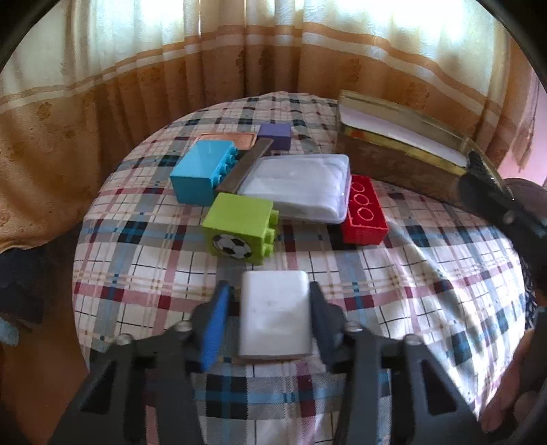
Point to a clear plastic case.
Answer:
(301,186)

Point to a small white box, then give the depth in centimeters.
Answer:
(273, 318), 9.9 centimeters

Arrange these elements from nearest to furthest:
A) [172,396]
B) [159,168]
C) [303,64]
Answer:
1. [172,396]
2. [159,168]
3. [303,64]

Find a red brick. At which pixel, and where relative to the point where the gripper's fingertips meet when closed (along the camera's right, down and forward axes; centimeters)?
(364, 212), offset (7.5, -5.1, 1.8)

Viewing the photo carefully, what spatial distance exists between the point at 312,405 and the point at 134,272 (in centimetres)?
13.7

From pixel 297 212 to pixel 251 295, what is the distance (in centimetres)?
6.4

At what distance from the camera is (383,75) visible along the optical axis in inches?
13.72

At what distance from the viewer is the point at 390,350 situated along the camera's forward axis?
63 millimetres

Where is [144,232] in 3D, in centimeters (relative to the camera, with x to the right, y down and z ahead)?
(-9.7, -0.1, 14.5)

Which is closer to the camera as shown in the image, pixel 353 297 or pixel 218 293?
pixel 218 293

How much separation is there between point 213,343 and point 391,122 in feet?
1.39

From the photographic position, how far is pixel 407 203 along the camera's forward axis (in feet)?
0.60

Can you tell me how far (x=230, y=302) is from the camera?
119mm

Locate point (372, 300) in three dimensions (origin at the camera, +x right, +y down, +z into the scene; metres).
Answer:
(0.070, 0.044, 0.122)

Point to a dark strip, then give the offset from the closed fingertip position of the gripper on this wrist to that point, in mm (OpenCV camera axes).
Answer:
(244, 166), offset (-19, -92, 40)

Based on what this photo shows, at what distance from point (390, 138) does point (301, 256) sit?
14.8 centimetres

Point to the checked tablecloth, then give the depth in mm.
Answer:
[427,274], 131 mm

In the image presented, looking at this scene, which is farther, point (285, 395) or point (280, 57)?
point (280, 57)

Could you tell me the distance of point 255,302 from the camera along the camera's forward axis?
0.343ft

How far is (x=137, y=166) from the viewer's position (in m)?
0.20

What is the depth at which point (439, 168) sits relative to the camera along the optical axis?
0.16 meters

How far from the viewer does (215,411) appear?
7.4 cm

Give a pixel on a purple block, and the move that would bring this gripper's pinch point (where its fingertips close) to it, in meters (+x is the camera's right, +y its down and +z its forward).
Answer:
(275, 135), offset (0.009, -0.148, 0.092)
